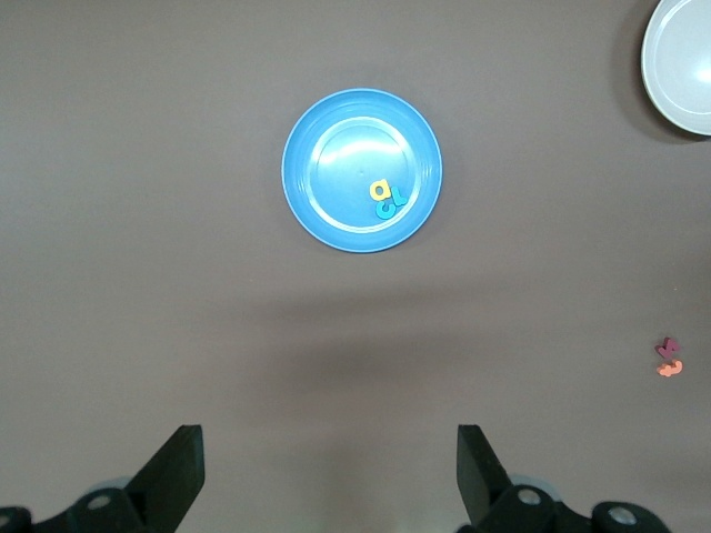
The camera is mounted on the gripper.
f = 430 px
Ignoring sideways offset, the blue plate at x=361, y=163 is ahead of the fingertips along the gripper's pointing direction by 398 millimeters.
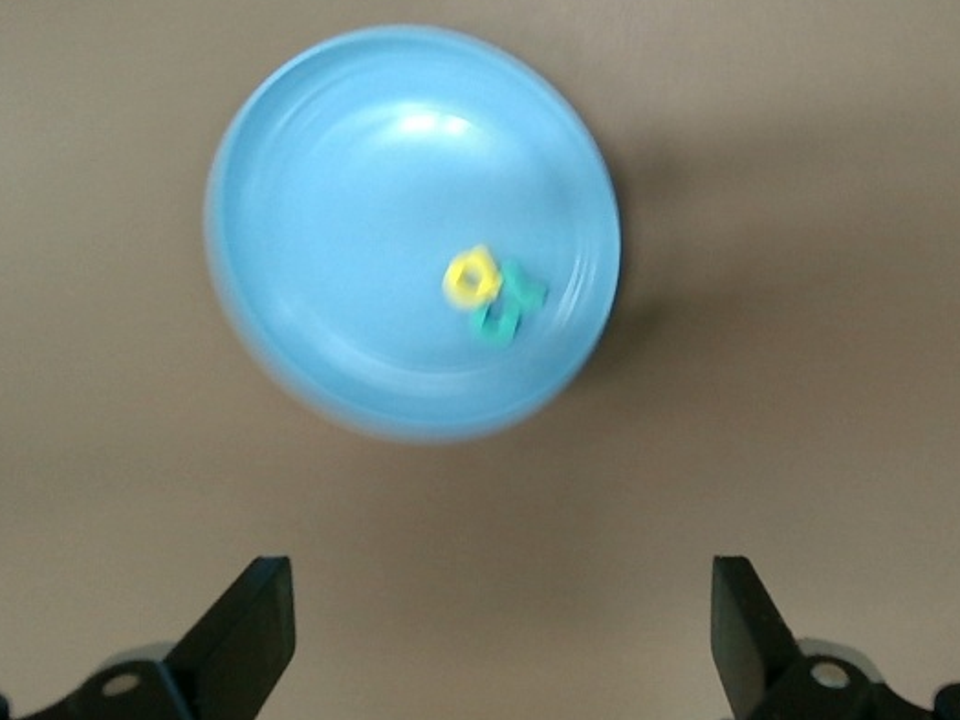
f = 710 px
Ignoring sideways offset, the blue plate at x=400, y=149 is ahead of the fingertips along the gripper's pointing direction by 187 millimeters.
